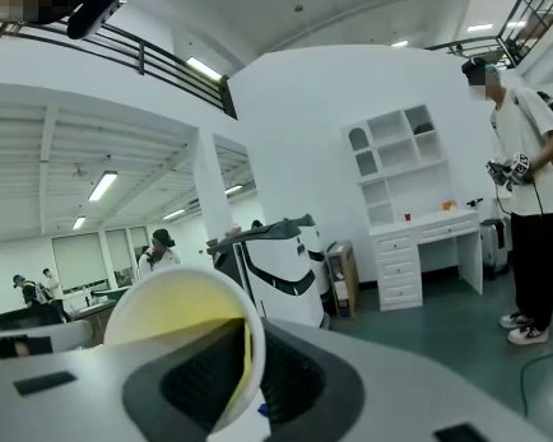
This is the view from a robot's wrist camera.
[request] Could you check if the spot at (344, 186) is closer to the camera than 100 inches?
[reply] yes
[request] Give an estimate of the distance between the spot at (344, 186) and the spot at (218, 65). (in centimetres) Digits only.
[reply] 447.8
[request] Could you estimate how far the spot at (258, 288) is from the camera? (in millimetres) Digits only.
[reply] 1205
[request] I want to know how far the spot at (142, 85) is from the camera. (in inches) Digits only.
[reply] 52.5
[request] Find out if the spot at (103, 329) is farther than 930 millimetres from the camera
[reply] yes
